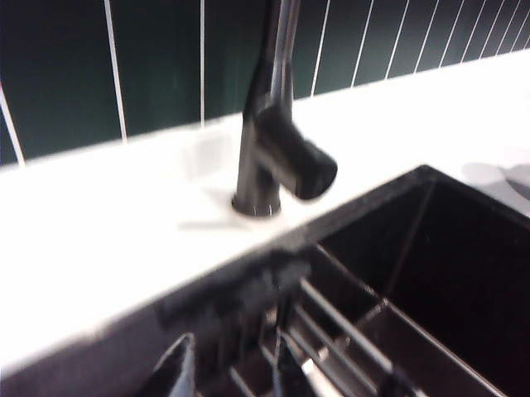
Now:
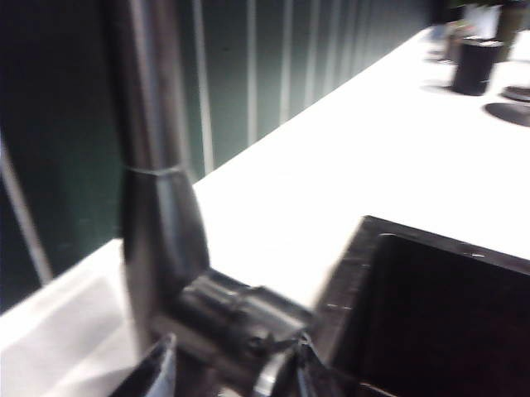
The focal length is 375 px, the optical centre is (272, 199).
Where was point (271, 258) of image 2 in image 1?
hidden
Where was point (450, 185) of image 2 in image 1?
[493, 159]
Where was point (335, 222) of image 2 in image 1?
[379, 158]
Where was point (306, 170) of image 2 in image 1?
[374, 122]
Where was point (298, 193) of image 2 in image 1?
[359, 135]
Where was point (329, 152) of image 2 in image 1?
[400, 114]
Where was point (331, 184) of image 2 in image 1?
[389, 135]
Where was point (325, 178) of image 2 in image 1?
[387, 130]
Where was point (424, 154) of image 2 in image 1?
[486, 134]
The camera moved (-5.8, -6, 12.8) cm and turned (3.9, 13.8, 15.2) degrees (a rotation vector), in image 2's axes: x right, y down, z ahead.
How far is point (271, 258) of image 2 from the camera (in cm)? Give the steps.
In image 1: hidden, so can't triangulate
Depth ~ 32.2 cm
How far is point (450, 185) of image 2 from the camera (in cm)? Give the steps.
In image 1: (493, 159)
Lens distortion: small
Corrected for the turn = (493, 159) rotated by (-3.9, -13.8, -15.2) degrees = (372, 148)
Shift in x = 372 - 450 = -78 px
Pixels from centre = 372 - 272 = 100 px
Depth = (focal length * move right - pixels from centre * move ahead) / shift = (375 * (-5.8) - 100 * 12.8) / (-78) = (-2175 - 1280) / (-78) = -3455 / (-78) = 44.3 cm
